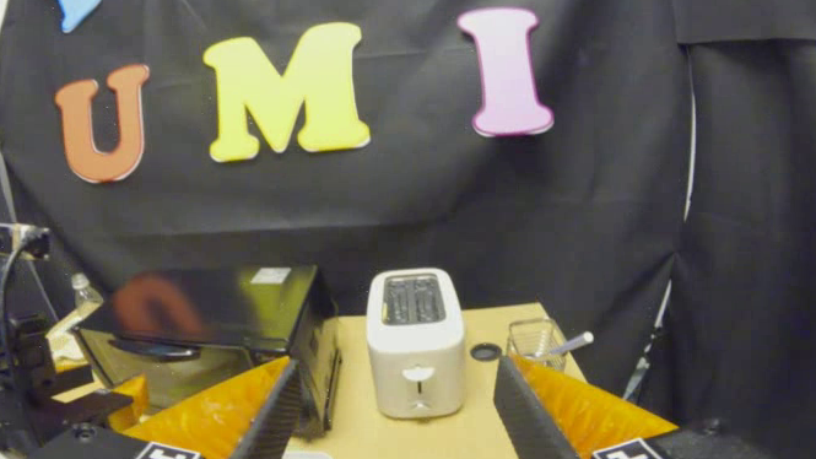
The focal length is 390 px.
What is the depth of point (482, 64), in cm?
70.3
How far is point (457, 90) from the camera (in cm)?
71.9
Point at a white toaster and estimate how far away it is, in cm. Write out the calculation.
Pixel: (412, 304)
Edge pixels: (368, 346), (464, 340)
Size in the image = sqrt((464 - 368)**2 + (346 - 340)**2) = 96 px
Real size ~ 11.1 cm
Distance = focal length * real size / size in the image = 390 * 11.1 / 96 = 45.1 cm
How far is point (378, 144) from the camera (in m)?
0.759
